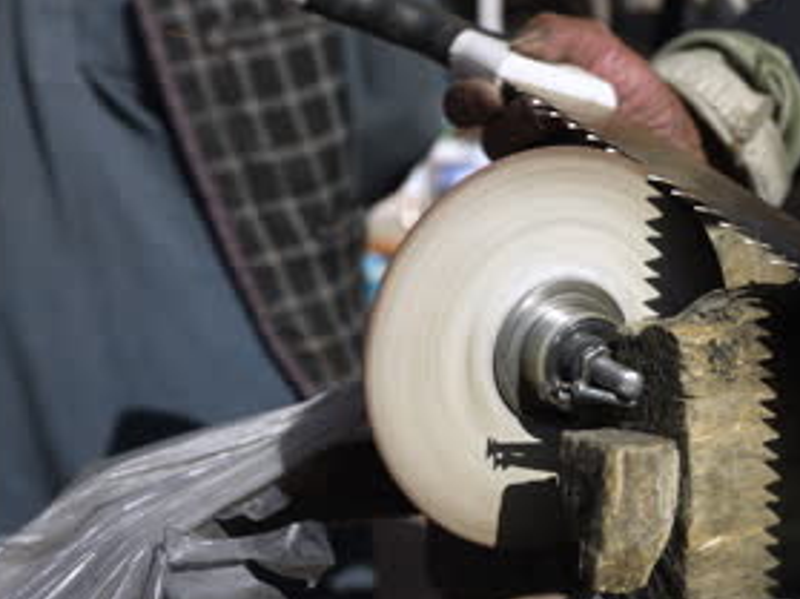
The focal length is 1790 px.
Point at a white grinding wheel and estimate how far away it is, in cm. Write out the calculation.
Position in the image: (474, 308)
Edge pixels: (411, 500), (609, 153)
Size in pixels = √((609 − 411)² + (500 − 153)²) = 400 px
Actual size ≈ 17.4 cm
Distance from the camera = focal length × actual size / size in pixels = 1790 × 17.4 / 400 = 77.9 cm
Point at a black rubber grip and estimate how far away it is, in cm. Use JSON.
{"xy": [385, 12], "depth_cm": 89.5}
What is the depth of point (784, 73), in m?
1.012
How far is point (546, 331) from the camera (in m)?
0.777
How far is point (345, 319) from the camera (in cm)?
124.7
